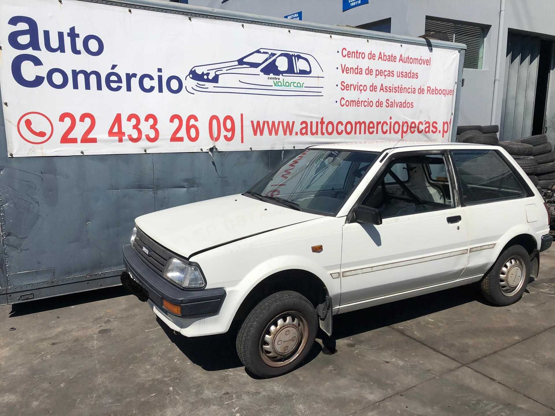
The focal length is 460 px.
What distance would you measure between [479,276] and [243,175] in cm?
280

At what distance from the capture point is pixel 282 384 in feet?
11.4

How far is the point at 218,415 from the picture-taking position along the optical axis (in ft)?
10.2

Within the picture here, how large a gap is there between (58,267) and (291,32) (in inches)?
145

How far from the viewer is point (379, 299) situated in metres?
3.99

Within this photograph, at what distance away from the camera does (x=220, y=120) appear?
17.0 ft

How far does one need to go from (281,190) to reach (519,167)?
261 cm

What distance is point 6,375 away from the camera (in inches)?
143

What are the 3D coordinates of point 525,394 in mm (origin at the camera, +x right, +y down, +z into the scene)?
(1824, 1373, 3379)

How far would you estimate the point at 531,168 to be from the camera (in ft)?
28.3

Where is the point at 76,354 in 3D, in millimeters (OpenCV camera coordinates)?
(-1727, 1259, 3949)

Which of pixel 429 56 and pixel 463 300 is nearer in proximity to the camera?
pixel 463 300

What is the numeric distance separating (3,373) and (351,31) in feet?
17.3

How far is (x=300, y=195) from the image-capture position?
4102 mm

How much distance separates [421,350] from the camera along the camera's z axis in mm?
4012

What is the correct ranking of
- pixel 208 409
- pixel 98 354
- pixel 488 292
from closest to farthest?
pixel 208 409, pixel 98 354, pixel 488 292

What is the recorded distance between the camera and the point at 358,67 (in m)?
6.00

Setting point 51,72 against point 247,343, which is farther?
point 51,72

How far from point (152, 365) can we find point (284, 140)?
308 cm

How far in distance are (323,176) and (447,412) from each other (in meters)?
2.15

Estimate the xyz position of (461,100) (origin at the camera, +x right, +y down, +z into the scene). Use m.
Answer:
(4.42, -2.60, 11.04)

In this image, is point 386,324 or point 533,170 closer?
point 386,324

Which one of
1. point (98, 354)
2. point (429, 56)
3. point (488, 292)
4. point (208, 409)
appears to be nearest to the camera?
point (208, 409)
